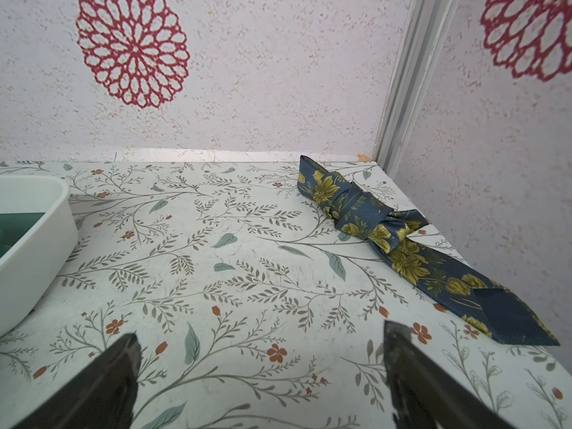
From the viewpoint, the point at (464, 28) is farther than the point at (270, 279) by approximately 4.2 inches.
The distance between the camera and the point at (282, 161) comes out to 20.3 inches.
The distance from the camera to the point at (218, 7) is 14.6 inches.
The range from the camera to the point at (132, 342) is 3.4 inches.
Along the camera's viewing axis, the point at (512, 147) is 12.5 inches out.
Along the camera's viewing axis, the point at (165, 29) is 14.7 inches out.
